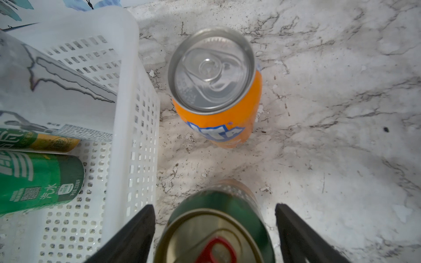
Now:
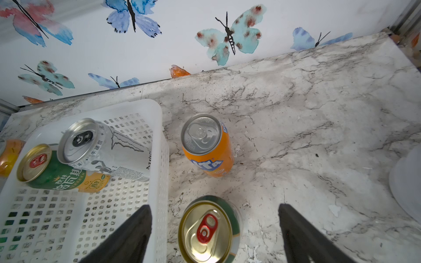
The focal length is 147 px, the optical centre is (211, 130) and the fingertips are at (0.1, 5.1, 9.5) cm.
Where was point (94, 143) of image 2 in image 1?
out of view
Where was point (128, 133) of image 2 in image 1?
[96, 75]
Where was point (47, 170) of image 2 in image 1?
out of view
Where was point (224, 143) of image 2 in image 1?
[254, 96]
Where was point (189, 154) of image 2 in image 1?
[183, 111]
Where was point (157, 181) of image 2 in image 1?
[125, 147]
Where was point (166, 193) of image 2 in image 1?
[154, 164]
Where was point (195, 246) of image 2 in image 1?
out of view
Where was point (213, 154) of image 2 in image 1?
[230, 115]
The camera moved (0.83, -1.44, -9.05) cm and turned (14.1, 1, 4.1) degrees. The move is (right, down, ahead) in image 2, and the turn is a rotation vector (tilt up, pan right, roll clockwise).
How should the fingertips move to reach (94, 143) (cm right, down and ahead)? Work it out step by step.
In image 1: out of view, so can't triangulate
Estimated depth ~ 16.9 cm
Right of the camera = (x - centre x) * depth / focal length = (94 - 211) * 16.9 / 147 = -13.5 cm
Down from the camera = (y - centre y) * depth / focal length = (143 - 130) * 16.9 / 147 = 1.5 cm
Offset = (right, down, depth) - fingertips = (-13.5, 1.5, 16.9) - (0.1, 5.1, 9.5) = (-13.6, -3.6, 7.4) cm
Would closing now pinch that exact spot? no
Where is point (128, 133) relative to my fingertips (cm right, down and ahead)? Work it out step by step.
In image 1: (96, 75)
Lens distortion: small
Without the rotation = (96, 75) rotated by (-14.1, -1, -4.1) degrees = (96, 121)
Parallax in x = 96 - 128 = -32 px
Pixels from centre = 96 - 211 = -115 px
Depth = (focal length * move right - pixels from centre * move ahead) / parallax = (147 * 0.83 - (-115) * (-9.05)) / (-32) = (122.01 - 1040.75) / (-32) = -918.74 / (-32) = 28.7 cm
Right of the camera = (x - centre x) * depth / focal length = (128 - 211) * 28.7 / 147 = -16.2 cm
Down from the camera = (y - centre y) * depth / focal length = (133 - 130) * 28.7 / 147 = 0.6 cm
Offset = (right, down, depth) - fingertips = (-16.2, 0.6, 28.7) - (0.1, 5.1, 9.5) = (-16.3, -4.5, 19.2) cm
Would closing now pinch that exact spot? no
